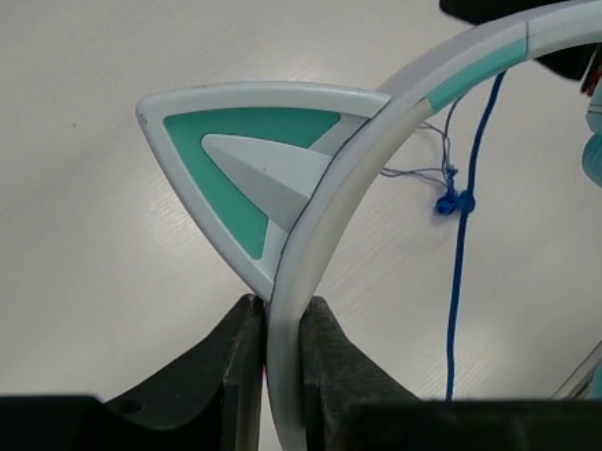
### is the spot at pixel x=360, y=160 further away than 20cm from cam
no

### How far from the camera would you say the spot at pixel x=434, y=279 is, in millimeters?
439

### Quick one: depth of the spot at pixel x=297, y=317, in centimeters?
12.2

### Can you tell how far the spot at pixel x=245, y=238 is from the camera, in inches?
4.7

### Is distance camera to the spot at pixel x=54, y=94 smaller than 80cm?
yes

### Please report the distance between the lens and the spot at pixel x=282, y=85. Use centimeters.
11.1

